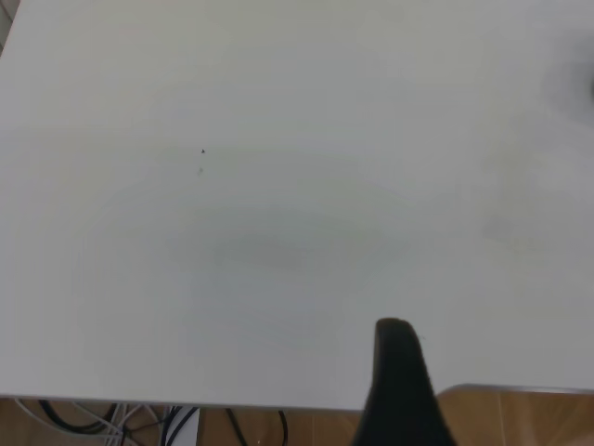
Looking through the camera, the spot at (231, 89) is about 580mm away.
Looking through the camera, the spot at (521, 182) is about 549mm away.
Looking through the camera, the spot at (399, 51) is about 613mm away.
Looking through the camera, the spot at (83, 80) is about 575mm away.
